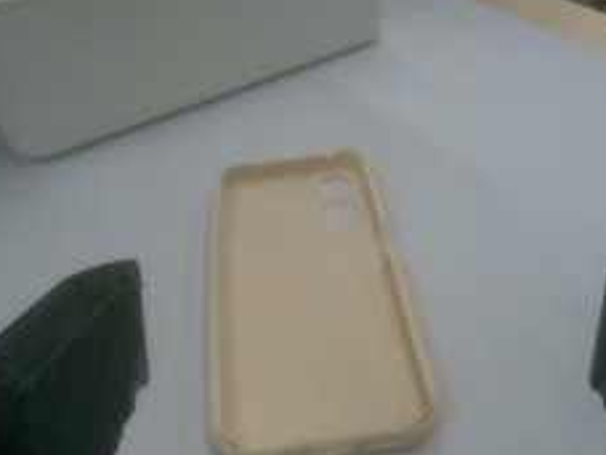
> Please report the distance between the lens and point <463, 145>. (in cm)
It's 32.7 cm away.
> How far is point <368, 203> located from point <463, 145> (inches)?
About 2.9 in.
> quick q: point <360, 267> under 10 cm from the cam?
nope
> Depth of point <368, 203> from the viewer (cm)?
That's 29.4 cm.
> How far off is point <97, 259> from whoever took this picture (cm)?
It's roughly 28.2 cm from the lens.
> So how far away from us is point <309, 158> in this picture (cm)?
It's about 31.4 cm away.
